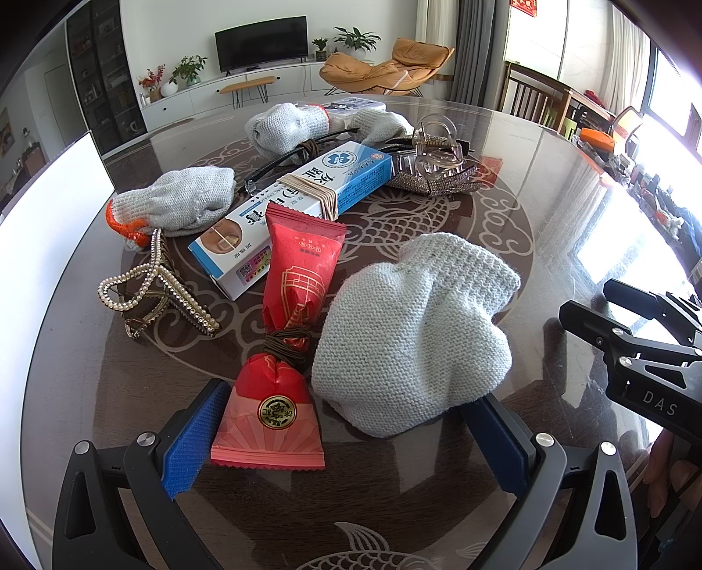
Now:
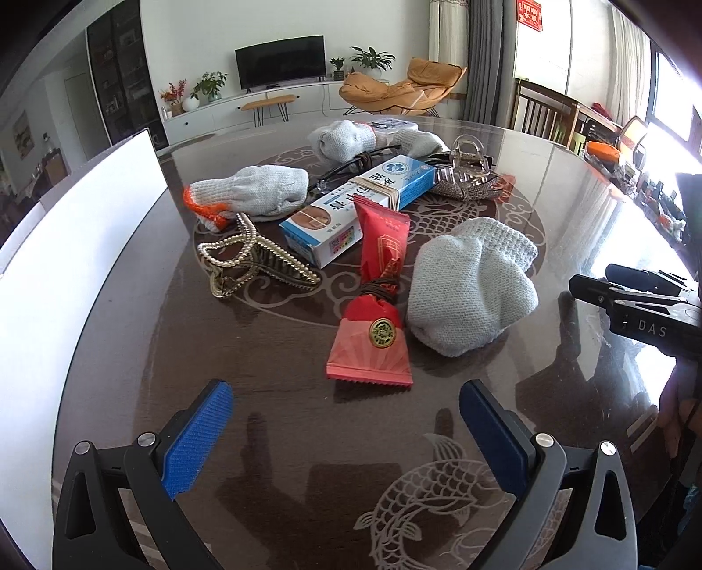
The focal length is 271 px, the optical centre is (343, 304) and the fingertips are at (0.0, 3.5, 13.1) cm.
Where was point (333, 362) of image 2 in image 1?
[219, 445]
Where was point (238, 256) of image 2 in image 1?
[136, 295]
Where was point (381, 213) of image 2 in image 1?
[302, 228]
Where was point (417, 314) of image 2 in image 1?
[323, 390]
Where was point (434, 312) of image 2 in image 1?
[343, 392]
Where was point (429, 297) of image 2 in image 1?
[337, 370]
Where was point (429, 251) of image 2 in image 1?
[349, 294]
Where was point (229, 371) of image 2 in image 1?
[138, 426]
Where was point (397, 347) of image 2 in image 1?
[300, 427]
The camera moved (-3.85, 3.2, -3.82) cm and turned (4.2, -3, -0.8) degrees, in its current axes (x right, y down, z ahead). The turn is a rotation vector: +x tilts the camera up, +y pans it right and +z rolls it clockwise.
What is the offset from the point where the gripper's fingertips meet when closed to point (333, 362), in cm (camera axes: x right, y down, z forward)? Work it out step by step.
Match in image 1: (219, 445)
Lens distortion: too large to triangulate
Depth ≈ 12.0 cm
Right of the camera = (x − centre x) × depth / focal length = (333 − 343) × 12.0 / 271 = -0.4 cm
Down from the camera = (y − centre y) × depth / focal length = (362 − 304) × 12.0 / 271 = 2.6 cm
From the fingertips = (right, down, depth) − fingertips = (-0.4, 2.6, 12.0) − (0.0, 3.5, 13.1) = (-0.4, -0.9, -1.1) cm
If I closed now, would that point be between the fingertips? maybe
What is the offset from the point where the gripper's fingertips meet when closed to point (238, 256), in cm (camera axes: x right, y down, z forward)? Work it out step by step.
Match in image 1: (136, 295)
Lens distortion: too large to triangulate
Depth ≈ 15.9 cm
Right of the camera ≈ -6.6 cm
Down from the camera ≈ -3.0 cm
From the fingertips = (right, down, depth) − fingertips = (-6.6, -3.0, 15.9) − (0.0, 3.5, 13.1) = (-6.6, -6.5, 2.8) cm
If I closed now, would that point be between the fingertips? no
